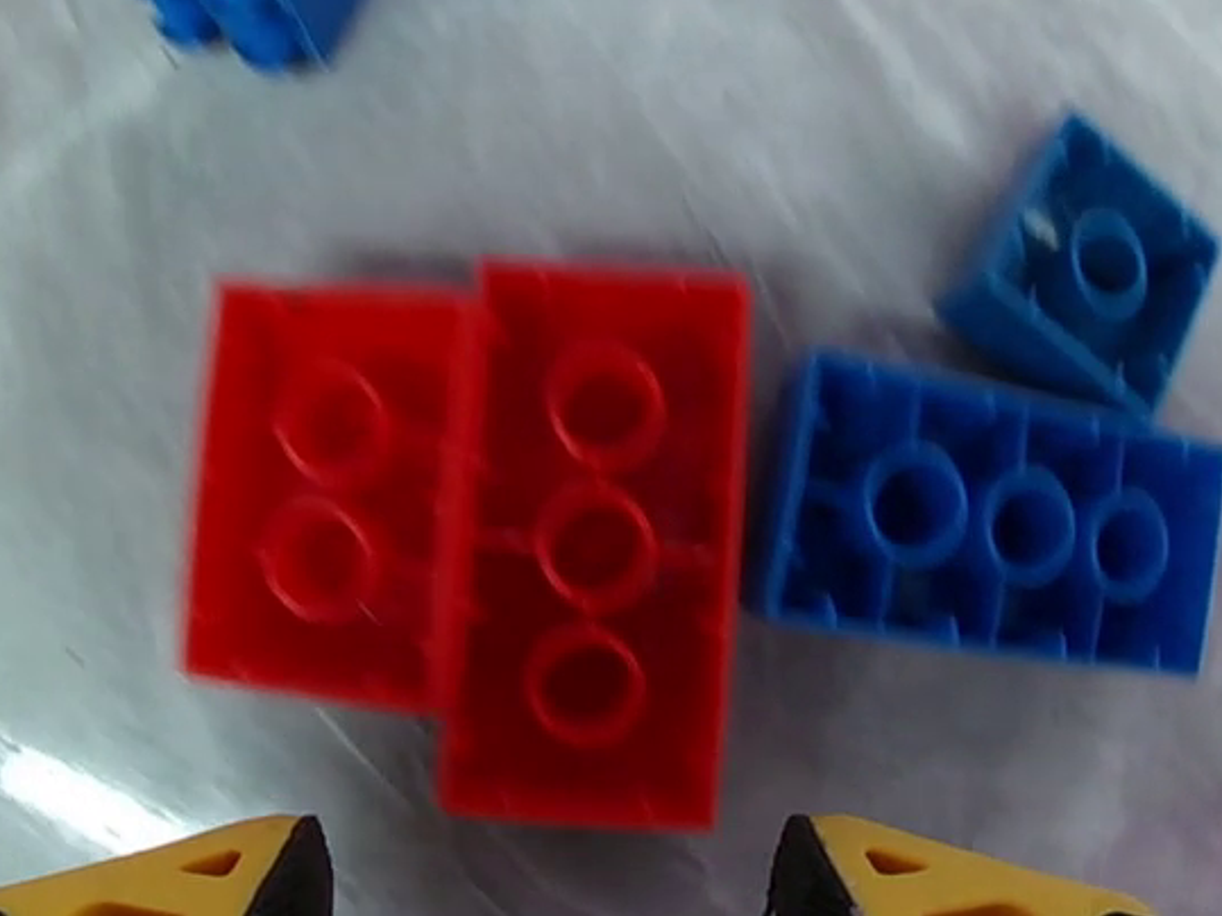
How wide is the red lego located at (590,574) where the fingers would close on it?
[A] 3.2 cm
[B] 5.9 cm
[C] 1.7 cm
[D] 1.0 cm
[A]
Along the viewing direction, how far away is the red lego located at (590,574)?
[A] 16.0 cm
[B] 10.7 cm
[B]
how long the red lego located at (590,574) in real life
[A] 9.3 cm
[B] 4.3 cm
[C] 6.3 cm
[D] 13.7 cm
[C]
